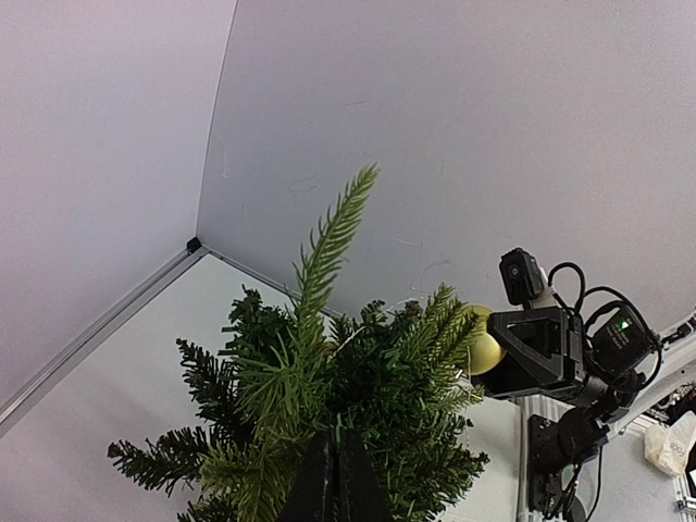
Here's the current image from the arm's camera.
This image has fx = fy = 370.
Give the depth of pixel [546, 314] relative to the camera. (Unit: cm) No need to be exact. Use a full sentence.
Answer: The camera sees pixel [546, 314] at a depth of 27 centimetres.
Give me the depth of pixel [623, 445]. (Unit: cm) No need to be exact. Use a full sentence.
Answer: From where the picture was taken, pixel [623, 445] is about 59 centimetres away.
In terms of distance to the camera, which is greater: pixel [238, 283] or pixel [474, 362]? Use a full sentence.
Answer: When pixel [238, 283] and pixel [474, 362] are compared by camera distance, the farther is pixel [238, 283].
